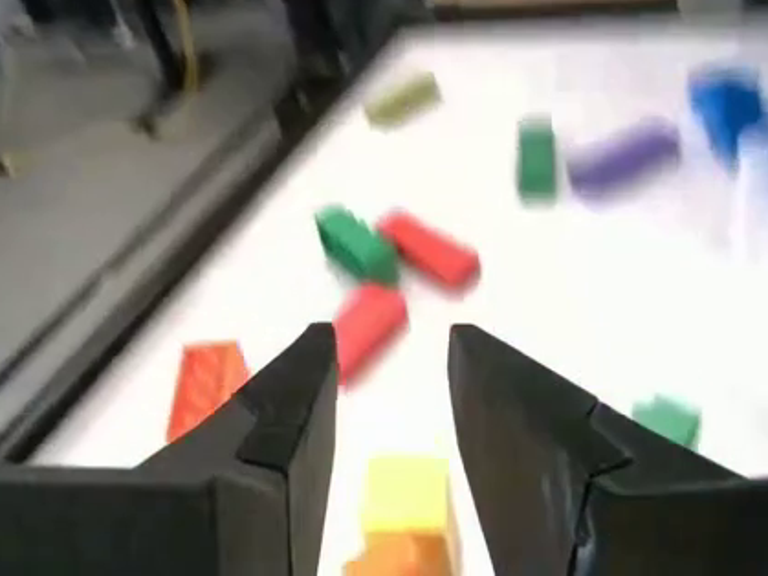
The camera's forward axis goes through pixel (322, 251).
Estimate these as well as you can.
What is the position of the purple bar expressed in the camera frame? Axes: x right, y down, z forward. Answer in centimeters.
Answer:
19.2, -5.8, 39.8
